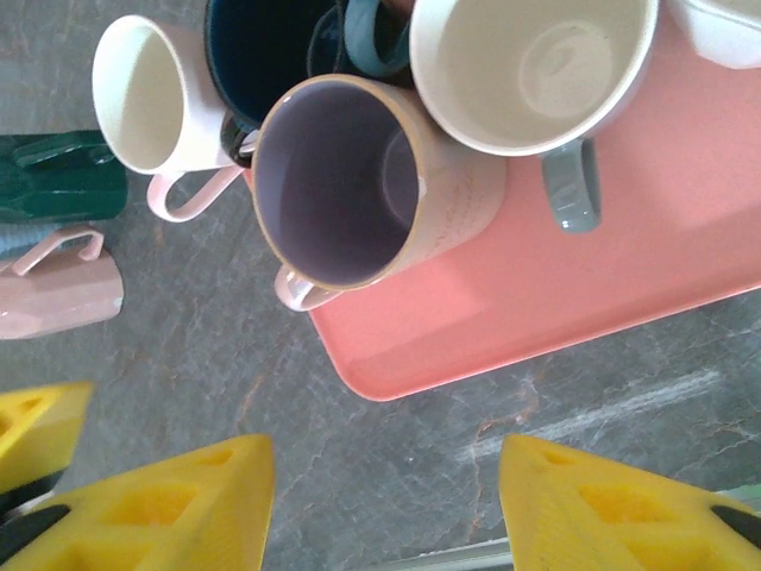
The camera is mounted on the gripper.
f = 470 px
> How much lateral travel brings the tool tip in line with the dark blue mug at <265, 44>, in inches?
left: 2.8 in
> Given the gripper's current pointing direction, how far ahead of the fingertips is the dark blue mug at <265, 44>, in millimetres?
235 mm
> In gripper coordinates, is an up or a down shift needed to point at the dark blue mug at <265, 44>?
up
